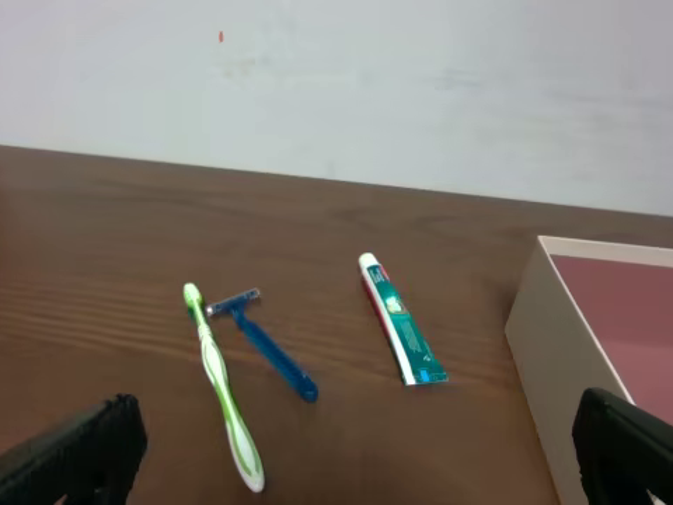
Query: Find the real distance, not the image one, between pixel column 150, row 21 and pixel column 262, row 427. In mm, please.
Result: 492 mm
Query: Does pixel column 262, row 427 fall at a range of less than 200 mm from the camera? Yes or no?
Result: No
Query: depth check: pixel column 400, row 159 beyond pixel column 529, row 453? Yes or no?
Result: Yes
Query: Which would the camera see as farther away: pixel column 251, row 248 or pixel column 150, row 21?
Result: Pixel column 150, row 21
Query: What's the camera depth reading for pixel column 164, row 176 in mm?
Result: 593 mm
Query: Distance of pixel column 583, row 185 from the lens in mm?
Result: 588 mm
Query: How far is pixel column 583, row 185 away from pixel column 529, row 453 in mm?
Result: 430 mm
